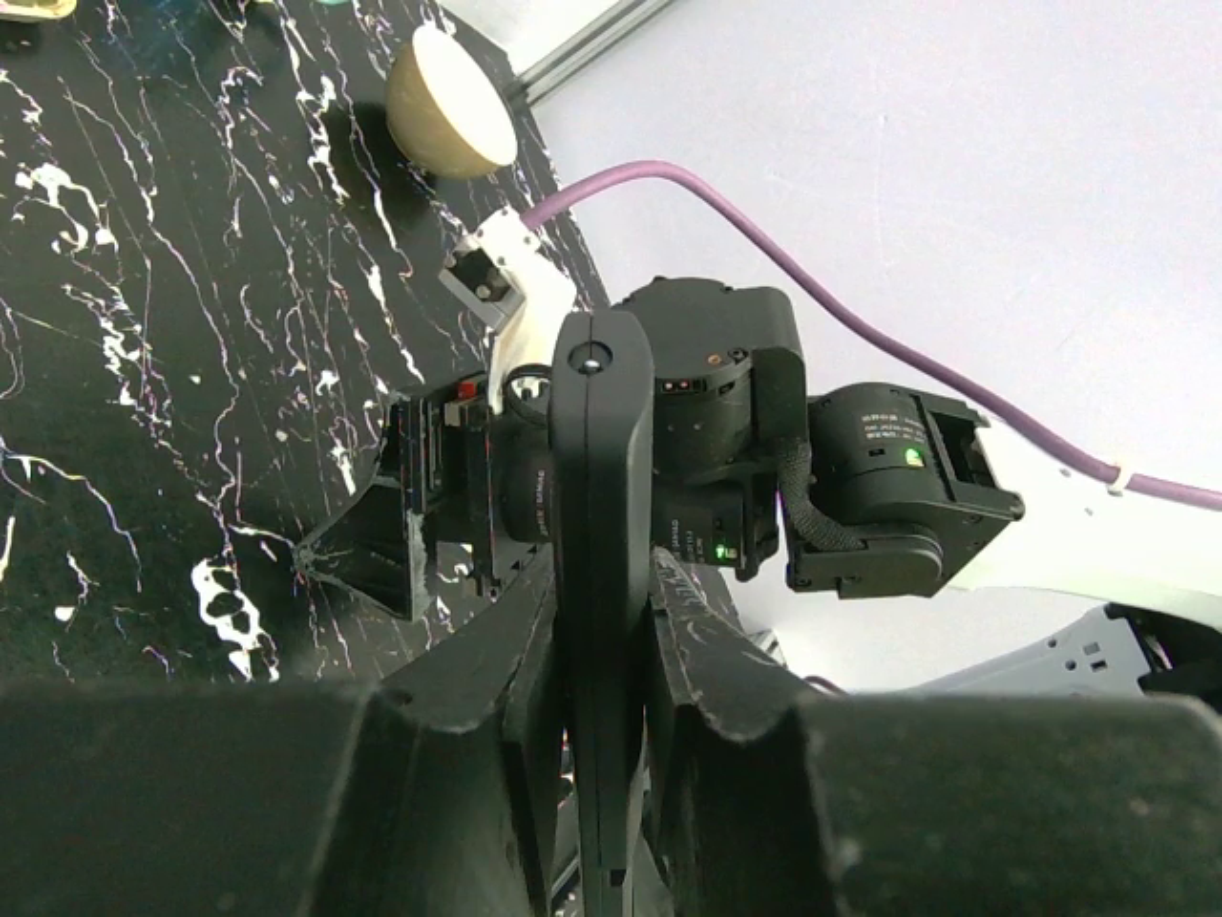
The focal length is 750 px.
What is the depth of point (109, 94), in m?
0.370
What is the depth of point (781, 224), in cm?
82.2
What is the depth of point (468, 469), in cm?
30.7
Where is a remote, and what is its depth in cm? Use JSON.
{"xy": [602, 440], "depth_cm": 8.7}
